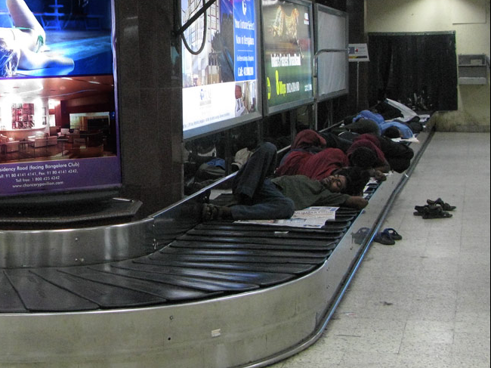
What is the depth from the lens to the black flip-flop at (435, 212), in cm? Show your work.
Opposite edges: (422, 215), (452, 214)
True size parallel to the image plane ≈ 27.7 cm
Size in the image = sqrt((452 - 422)^2 + (215 - 214)^2) = 30 px
Focal length ≈ 780 px
Distance from the camera = focal length * true size / size in the image = 780 * 27.7 / 30 = 720.2 cm
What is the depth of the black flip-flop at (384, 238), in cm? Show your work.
Opposite edges: (373, 239), (395, 242)
True size parallel to the image plane ≈ 17.7 cm
Size in the image = sqrt((395 - 373)^2 + (242 - 239)^2) = 22 px
Distance from the camera = focal length * true size / size in the image = 780 * 17.7 / 22 = 627.5 cm
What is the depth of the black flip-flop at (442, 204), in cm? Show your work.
Opposite edges: (427, 199), (455, 209)
True size parallel to the image plane ≈ 28.0 cm
Size in the image = sqrt((455 - 427)^2 + (209 - 199)^2) = 30 px
Distance from the camera = focal length * true size / size in the image = 780 * 28.0 / 30 = 728.0 cm
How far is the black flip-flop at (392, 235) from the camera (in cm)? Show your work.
Opposite edges: (386, 228), (400, 240)
True size parallel to the image plane ≈ 15.0 cm
Size in the image = sqrt((400 - 386)^2 + (240 - 228)^2) = 18 px
Distance from the camera = focal length * true size / size in the image = 780 * 15.0 / 18 = 650.0 cm
